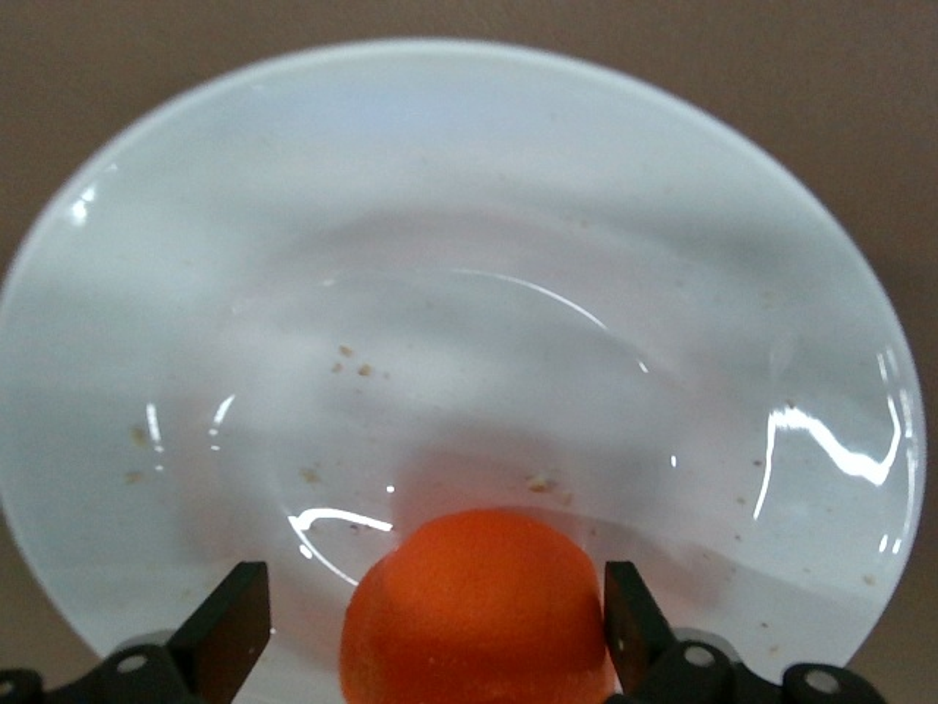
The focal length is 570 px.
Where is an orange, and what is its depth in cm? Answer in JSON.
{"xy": [477, 610], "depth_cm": 13.2}
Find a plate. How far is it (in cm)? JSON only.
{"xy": [440, 292], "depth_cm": 14.8}
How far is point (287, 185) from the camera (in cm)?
12.6
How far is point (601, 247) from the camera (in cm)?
14.0
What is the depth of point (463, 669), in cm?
12.7
